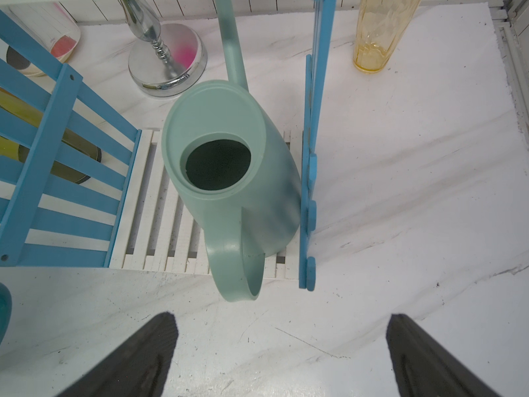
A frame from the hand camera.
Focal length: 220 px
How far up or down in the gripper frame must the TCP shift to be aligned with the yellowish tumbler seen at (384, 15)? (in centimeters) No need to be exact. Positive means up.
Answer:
16
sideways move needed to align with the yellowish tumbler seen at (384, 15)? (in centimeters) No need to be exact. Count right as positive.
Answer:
13
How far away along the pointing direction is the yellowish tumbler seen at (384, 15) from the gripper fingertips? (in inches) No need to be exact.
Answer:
12
